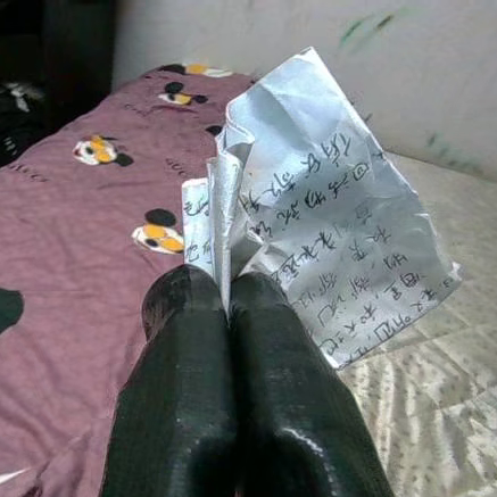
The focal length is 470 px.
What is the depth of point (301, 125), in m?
0.106
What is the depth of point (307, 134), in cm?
10.7
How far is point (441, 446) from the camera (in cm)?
54.5
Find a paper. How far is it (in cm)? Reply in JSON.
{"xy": [324, 216], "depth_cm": 11.4}
